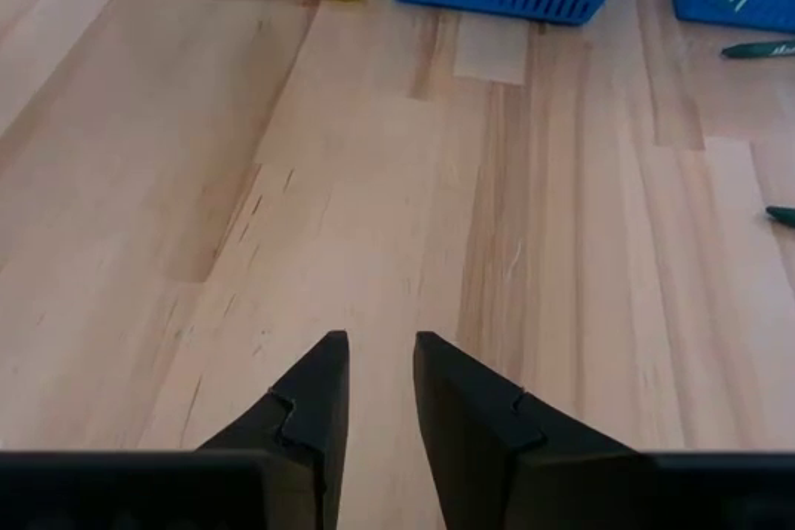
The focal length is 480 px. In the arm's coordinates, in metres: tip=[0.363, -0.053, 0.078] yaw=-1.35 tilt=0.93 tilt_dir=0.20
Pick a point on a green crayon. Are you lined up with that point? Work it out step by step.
Green crayon: at (794, 218)
Spot straight below the gripper: (362, 438)
Error right in the picture ≈ 0.206 m
Error up in the picture ≈ 0.097 m
Picture right, in the arm's axes = (cos(yaw), sin(yaw)) = (cos(-1.35), sin(-1.35)) = (0.219, -0.976)
Picture up, in the arm's axes = (-sin(yaw), cos(yaw)) = (0.976, 0.219)
Move = error right × picture right + error up × picture up = 0.206 × (0.219, -0.976) + 0.097 × (0.976, 0.219) = (0.140, -0.180) m
Goal = tip + move = (0.363, -0.053) + (0.140, -0.180) = (0.503, -0.233) m
Distance to move = √(0.140² + (-0.180)²) = 0.228 m
Lined up (within 0.02 m)? 0.228 ≥ 0.02, so no
